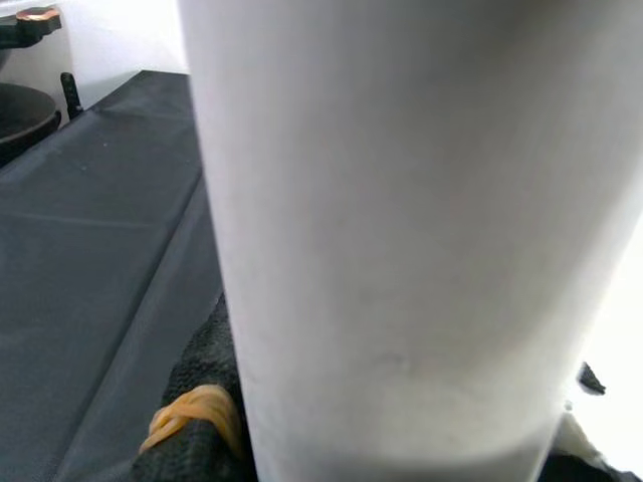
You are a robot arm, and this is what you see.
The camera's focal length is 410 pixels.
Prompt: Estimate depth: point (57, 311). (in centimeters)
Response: 36.3 centimeters

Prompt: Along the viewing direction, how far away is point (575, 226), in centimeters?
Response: 4.4 centimeters

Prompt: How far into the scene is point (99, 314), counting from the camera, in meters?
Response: 0.364 meters

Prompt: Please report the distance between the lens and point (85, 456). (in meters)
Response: 0.269 meters

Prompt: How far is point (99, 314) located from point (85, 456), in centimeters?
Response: 12.8 centimeters

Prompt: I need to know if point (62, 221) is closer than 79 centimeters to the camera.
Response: Yes

